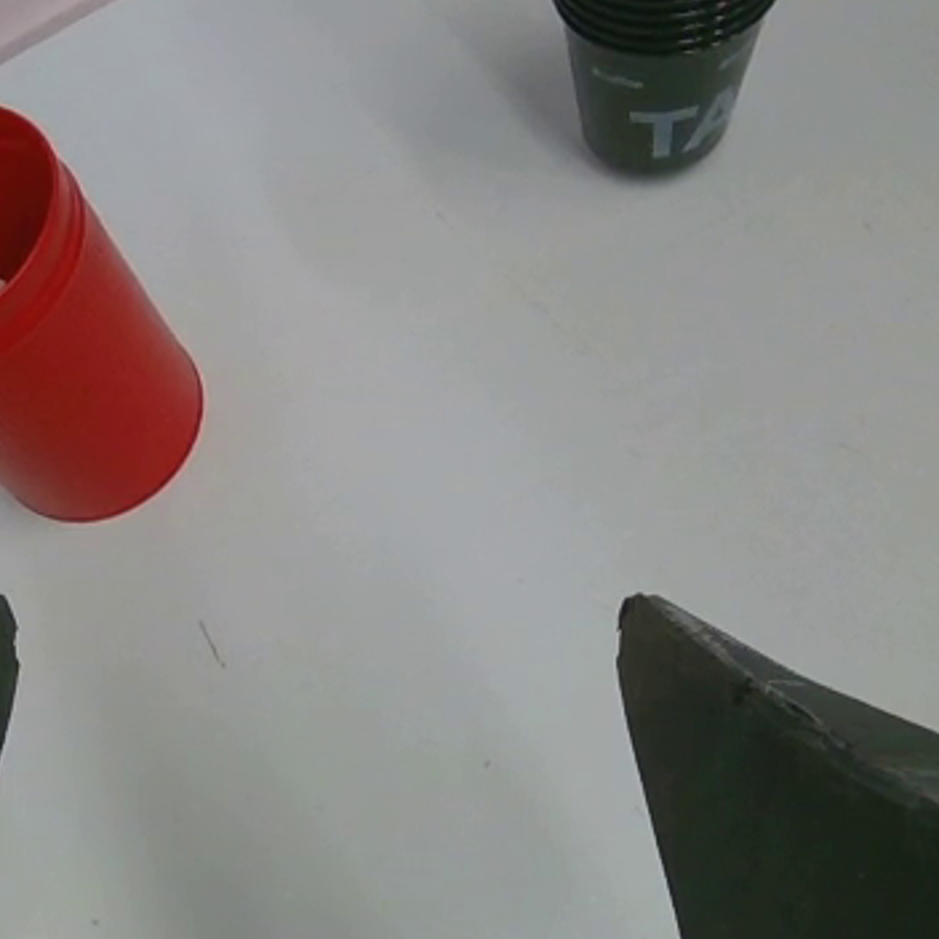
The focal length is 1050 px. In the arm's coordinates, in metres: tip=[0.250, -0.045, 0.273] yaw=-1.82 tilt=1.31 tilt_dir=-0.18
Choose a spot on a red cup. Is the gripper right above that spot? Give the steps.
Red cup: pixel (62, 385)
Going straight down, the gripper lands at: (487, 838)
Gap right in the image ≈ -0.136 m
Gap up in the image ≈ 0.153 m
Image right, in the arm's axes = (cos(yaw), sin(yaw)) = (cos(-1.82), sin(-1.82)) = (-0.247, -0.969)
Image up, in the arm's axes = (-sin(yaw), cos(yaw)) = (0.969, -0.247)
Move = gap right × image right + gap up × image up = -0.136 × (-0.247, -0.969) + 0.153 × (0.969, -0.247) = (0.182, 0.094) m
Goal = tip + move = (0.250, -0.045) + (0.182, 0.094) = (0.432, 0.049) m
Length of the move = √(0.182² + 0.094²) = 0.205 m
Lined up (within 0.02 m)? 0.205 ≥ 0.02, so no
